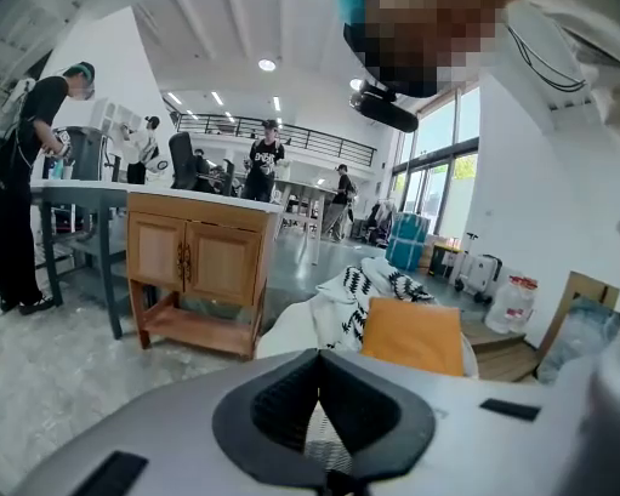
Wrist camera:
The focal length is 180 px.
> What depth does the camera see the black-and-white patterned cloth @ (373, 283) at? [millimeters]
876 millimeters
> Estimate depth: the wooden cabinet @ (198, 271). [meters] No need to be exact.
0.62 meters
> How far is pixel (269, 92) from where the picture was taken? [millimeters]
5269 millimeters
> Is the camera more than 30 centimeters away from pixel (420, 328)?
yes
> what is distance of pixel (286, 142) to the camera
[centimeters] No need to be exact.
620 centimeters
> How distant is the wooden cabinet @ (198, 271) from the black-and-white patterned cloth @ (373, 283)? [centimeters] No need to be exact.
78 centimeters
